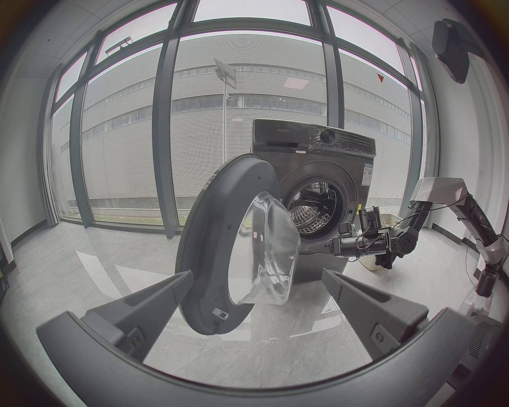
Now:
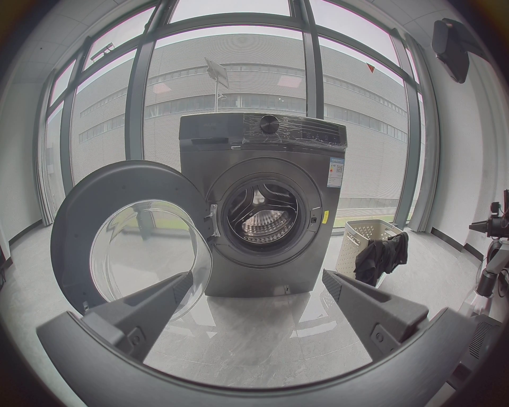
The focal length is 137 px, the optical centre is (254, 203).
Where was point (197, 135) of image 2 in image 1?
[273, 138]
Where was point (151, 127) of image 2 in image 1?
[179, 124]
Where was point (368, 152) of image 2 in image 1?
[377, 155]
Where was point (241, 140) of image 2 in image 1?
[307, 146]
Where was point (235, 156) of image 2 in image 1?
[301, 158]
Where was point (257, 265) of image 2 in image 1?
[305, 251]
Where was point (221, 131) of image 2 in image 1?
[292, 137]
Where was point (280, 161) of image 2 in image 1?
[333, 165]
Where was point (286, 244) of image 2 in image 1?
[329, 232]
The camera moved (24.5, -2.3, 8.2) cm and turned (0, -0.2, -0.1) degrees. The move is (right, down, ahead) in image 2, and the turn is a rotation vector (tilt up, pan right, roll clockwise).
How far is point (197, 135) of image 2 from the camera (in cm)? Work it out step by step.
In image 1: (273, 138)
Lens distortion: too large to triangulate
Estimated depth ≈ 38.3 cm
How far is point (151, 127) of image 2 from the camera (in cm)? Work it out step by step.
In image 1: (179, 124)
Lens distortion: too large to triangulate
Estimated depth ≈ 90.8 cm
